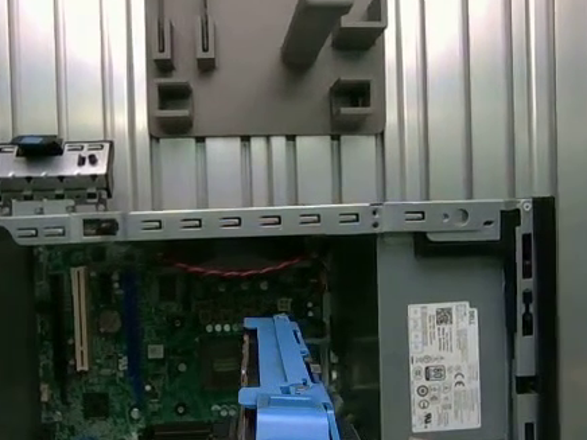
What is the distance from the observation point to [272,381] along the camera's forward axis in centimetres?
16.6

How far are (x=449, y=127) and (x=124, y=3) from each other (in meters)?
0.308

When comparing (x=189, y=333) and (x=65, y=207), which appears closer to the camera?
(x=65, y=207)

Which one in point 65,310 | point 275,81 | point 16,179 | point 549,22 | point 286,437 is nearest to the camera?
point 286,437

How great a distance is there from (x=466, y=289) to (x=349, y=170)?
185mm

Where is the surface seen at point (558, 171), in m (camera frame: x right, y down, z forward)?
(0.240, -0.044, 0.506)

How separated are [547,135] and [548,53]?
7.5cm

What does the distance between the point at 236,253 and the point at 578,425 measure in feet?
1.297

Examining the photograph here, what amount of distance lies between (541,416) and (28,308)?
37.5 centimetres

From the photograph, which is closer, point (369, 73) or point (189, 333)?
point (189, 333)

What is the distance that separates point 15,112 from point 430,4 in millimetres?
380

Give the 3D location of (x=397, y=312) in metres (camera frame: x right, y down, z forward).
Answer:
(0.062, 0.056, 0.322)

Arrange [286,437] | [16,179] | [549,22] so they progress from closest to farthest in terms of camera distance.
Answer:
1. [286,437]
2. [16,179]
3. [549,22]

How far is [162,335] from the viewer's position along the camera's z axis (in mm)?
442

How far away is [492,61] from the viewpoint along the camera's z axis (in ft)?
1.639

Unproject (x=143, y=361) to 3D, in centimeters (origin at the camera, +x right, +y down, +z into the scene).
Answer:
(-12.8, 12.0, 44.0)

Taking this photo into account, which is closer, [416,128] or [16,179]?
[16,179]

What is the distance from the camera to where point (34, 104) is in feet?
1.476

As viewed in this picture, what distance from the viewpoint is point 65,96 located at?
45.4 cm

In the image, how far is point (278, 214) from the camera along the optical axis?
0.978 ft

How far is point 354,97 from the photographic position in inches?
18.23

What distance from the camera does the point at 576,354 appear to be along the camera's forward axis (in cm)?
50.6

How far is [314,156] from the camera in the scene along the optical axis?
0.478 meters
